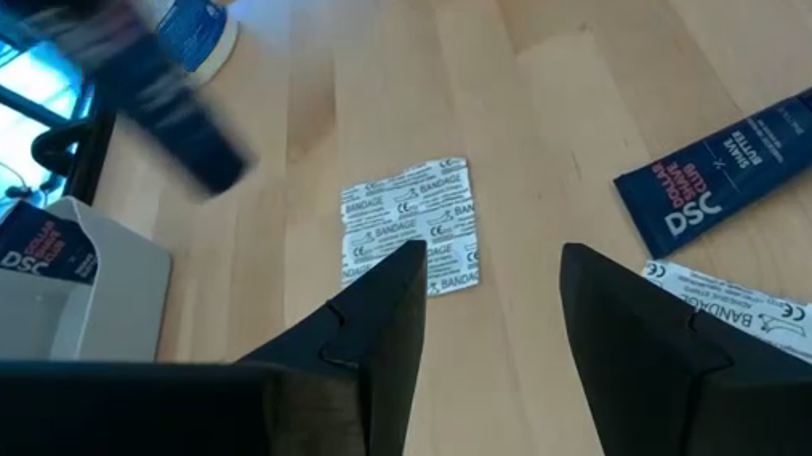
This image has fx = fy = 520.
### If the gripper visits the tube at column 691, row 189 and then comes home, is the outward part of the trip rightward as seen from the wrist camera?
yes

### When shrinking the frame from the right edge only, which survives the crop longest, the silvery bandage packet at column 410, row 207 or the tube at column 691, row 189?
the silvery bandage packet

